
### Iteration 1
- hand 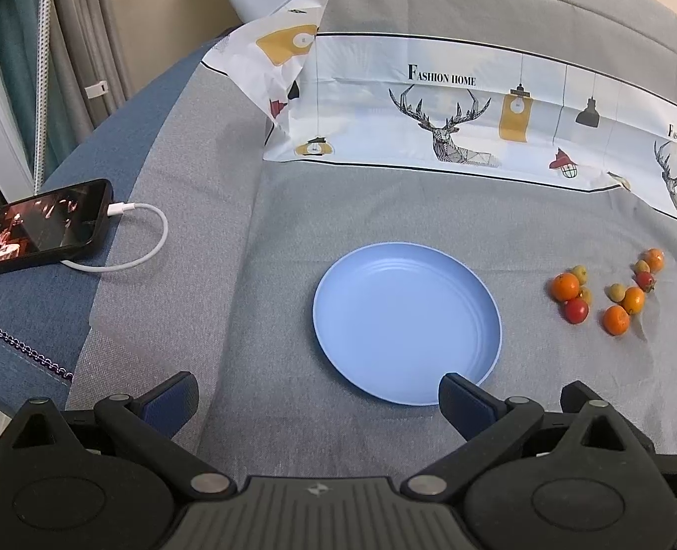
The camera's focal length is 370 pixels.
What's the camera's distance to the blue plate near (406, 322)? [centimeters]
37.1 cm
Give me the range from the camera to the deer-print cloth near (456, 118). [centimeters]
62.0 cm
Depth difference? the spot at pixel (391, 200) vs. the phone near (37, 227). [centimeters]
28.8 cm
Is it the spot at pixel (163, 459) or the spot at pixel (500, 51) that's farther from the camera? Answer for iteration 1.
the spot at pixel (500, 51)
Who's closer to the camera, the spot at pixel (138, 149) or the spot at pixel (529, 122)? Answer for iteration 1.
the spot at pixel (138, 149)

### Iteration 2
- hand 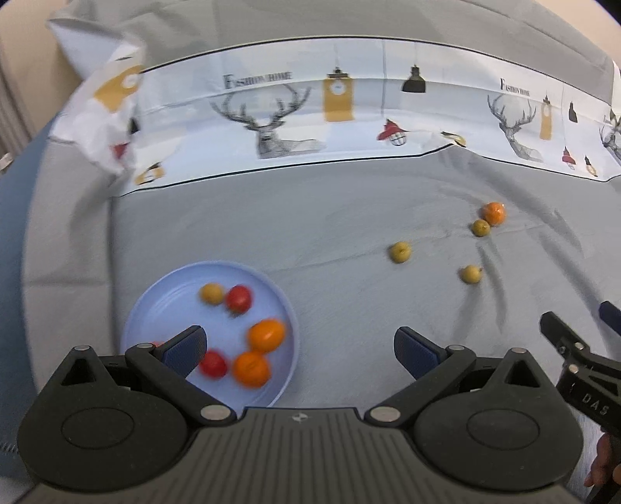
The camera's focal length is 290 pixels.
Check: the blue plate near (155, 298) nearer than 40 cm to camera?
yes
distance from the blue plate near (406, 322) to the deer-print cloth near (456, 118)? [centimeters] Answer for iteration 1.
44.5 cm
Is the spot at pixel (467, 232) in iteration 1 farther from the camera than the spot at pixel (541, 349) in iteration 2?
yes
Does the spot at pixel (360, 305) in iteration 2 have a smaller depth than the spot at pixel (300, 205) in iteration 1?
yes
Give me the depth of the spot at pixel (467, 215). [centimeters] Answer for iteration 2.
40.0 cm
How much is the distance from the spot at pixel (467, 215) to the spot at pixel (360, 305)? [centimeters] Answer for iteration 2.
24.0 cm
